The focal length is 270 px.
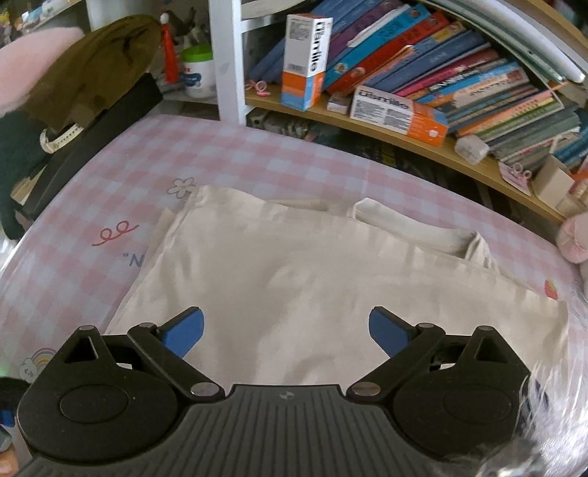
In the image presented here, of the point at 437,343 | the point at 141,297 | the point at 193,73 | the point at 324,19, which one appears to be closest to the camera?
the point at 437,343

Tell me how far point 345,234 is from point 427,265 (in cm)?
9.5

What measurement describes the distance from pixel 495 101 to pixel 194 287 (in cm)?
49.5

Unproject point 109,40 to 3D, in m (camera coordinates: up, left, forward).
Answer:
(0.319, 0.273, 0.269)

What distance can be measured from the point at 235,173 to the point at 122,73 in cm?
26.2

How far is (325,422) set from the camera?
46 mm

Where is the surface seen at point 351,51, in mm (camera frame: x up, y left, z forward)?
(290, -101, 327)

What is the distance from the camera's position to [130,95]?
39.1cm

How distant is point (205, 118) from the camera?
1.462ft

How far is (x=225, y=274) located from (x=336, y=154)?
235 millimetres

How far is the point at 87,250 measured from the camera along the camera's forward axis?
0.264 meters

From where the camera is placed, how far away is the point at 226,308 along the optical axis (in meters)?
0.236

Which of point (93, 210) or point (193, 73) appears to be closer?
point (93, 210)

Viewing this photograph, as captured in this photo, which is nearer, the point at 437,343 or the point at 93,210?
the point at 437,343

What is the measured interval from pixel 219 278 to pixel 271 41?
417 mm

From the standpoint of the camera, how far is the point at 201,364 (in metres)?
0.206

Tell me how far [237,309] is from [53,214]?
32.0 centimetres

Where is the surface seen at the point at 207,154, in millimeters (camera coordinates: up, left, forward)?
(127, 109, 364)

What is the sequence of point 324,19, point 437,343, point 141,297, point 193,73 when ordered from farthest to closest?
point 193,73 > point 324,19 > point 141,297 > point 437,343

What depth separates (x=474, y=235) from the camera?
10.33 inches

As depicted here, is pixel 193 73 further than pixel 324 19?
Yes

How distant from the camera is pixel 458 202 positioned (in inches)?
13.21

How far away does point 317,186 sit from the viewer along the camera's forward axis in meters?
0.332
